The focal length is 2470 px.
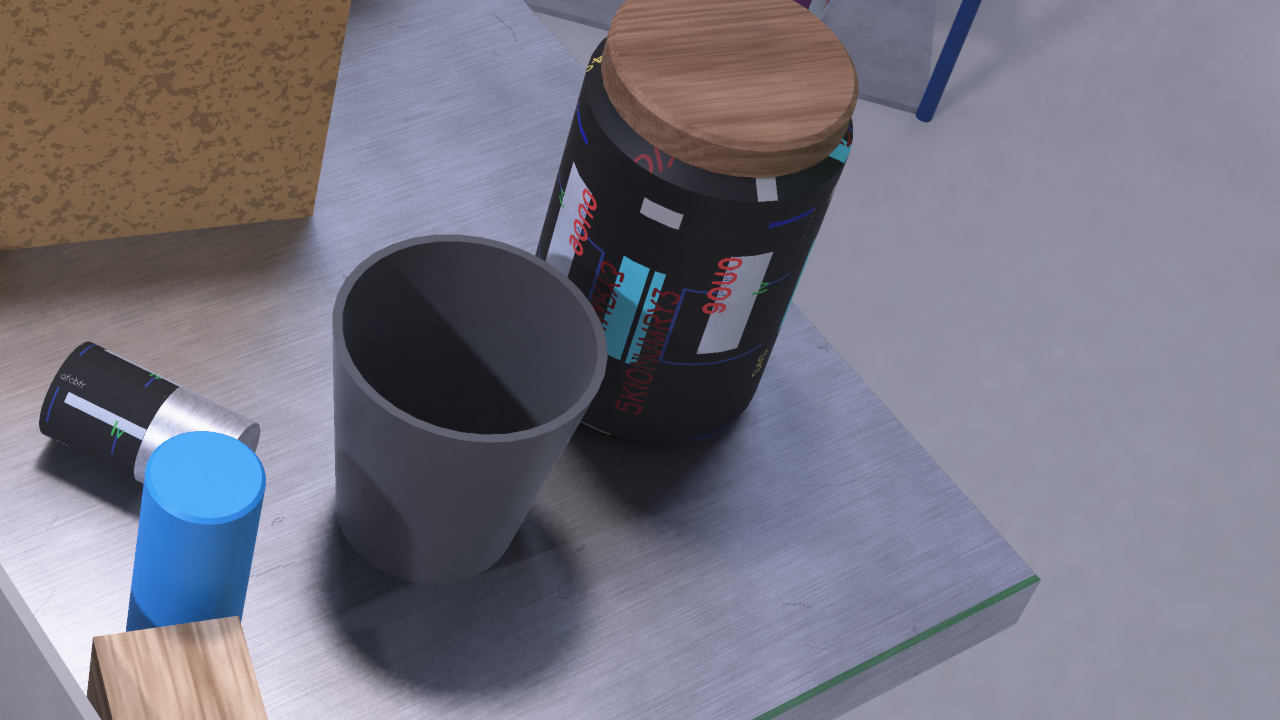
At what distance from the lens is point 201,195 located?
856mm

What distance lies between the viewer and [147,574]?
2.335ft

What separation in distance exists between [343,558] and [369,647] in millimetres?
35

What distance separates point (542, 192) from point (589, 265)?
0.424 ft

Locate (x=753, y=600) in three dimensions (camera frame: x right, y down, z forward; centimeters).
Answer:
(3.7, 7.9, 81.3)

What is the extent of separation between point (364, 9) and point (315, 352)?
183mm

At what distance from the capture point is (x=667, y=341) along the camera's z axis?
803mm

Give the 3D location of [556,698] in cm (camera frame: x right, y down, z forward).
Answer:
(-2.6, 10.5, 76.9)

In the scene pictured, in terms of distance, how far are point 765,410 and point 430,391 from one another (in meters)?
0.129

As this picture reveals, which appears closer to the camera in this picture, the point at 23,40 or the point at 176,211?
the point at 23,40

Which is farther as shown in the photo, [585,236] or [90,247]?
[90,247]

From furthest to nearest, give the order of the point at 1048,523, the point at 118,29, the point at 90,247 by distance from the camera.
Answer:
the point at 1048,523 > the point at 90,247 > the point at 118,29

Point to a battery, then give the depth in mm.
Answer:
[128, 411], 768 mm

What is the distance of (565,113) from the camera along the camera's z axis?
3.122 ft

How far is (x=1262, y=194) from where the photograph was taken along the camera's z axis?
2.233m

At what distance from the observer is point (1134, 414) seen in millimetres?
2006

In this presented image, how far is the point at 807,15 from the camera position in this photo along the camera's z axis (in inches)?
31.21

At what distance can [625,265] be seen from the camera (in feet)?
2.577

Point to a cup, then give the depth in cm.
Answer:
(460, 372), 80.3 cm
